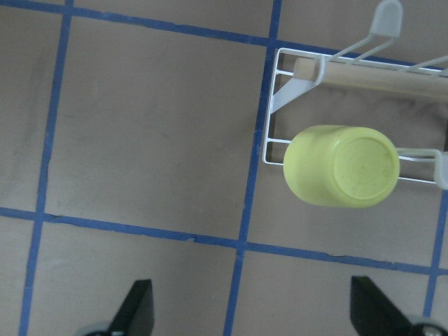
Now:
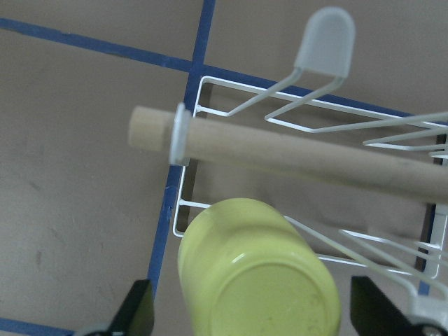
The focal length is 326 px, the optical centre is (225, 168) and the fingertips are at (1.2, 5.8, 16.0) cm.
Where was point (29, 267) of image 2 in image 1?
[165, 190]
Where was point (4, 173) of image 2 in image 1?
[143, 128]
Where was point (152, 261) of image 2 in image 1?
[248, 183]
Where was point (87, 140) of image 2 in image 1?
[198, 100]
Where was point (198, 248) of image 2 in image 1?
[311, 145]
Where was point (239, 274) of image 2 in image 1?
[344, 146]
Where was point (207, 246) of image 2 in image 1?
[319, 140]
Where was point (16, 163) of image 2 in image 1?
[150, 120]
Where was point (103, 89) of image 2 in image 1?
[206, 62]
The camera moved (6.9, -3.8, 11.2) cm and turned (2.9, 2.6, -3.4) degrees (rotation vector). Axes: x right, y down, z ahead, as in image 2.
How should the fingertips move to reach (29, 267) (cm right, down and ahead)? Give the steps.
Same point in image 1: (165, 190)
Lens distortion: small
With the camera's turn undone = (165, 190) rotated by (-2.9, -2.6, 3.4) degrees = (148, 203)
Disparity in x = 148 - 29 = 119 px
Pixels from centre = 148 - 225 = -77 px
Depth = (focal length * move right - pixels from centre * move ahead) / disparity = (326 * 6.9 - (-77) * 11.2) / 119 = (2249.4 - (-862.4)) / 119 = 3111.8 / 119 = 26.1 cm
Right of the camera = (x - centre x) * depth / focal length = (29 - 225) * 26.1 / 326 = -15.7 cm
Down from the camera = (y - centre y) * depth / focal length = (267 - 168) * 26.1 / 326 = 7.9 cm
From the fingertips = (right, down, depth) - fingertips = (-15.7, 7.9, 26.1) - (1.2, 5.8, 16.0) = (-16.9, 2.1, 10.1) cm
Between the fingers? no
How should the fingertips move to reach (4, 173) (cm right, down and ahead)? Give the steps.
Same point in image 1: (143, 128)
Lens distortion: small
With the camera's turn undone = (143, 128) rotated by (-2.9, -2.6, 3.4) degrees = (130, 139)
Disparity in x = 130 - 4 = 126 px
Pixels from centre = 130 - 225 = -95 px
Depth = (focal length * move right - pixels from centre * move ahead) / disparity = (326 * 6.9 - (-95) * 11.2) / 126 = (2249.4 - (-1064)) / 126 = 3313.4 / 126 = 26.3 cm
Right of the camera = (x - centre x) * depth / focal length = (4 - 225) * 26.3 / 326 = -17.8 cm
Down from the camera = (y - centre y) * depth / focal length = (173 - 168) * 26.3 / 326 = 0.4 cm
From the fingertips = (right, down, depth) - fingertips = (-17.8, 0.4, 26.3) - (1.2, 5.8, 16.0) = (-19.0, -5.4, 10.3) cm
Between the fingers? no
